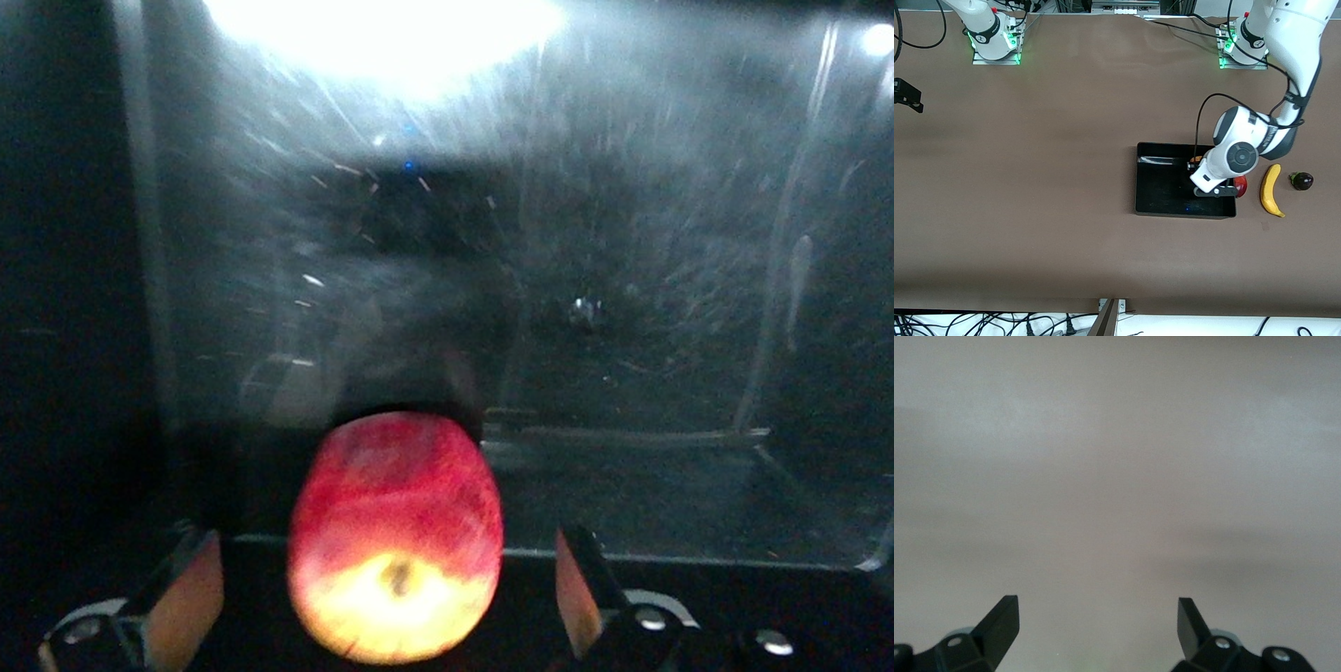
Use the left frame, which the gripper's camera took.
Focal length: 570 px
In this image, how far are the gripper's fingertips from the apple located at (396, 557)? roughly 8 mm
